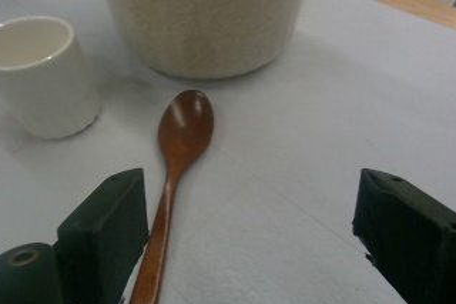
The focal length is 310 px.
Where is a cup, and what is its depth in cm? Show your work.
Position in the image: (36, 74)
Opposite edges: (1, 96), (83, 55)
Span in the image = sqrt((83 - 1)^2 + (96 - 55)^2) = 92 px
Actual span: about 5.9 cm
Depth = focal length * actual span / span in the image = 310 * 5.9 / 92 = 19.9 cm
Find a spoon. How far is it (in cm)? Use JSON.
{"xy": [174, 187], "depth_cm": 21.0}
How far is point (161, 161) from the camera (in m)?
0.230
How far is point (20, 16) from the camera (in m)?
0.349
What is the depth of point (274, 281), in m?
0.180
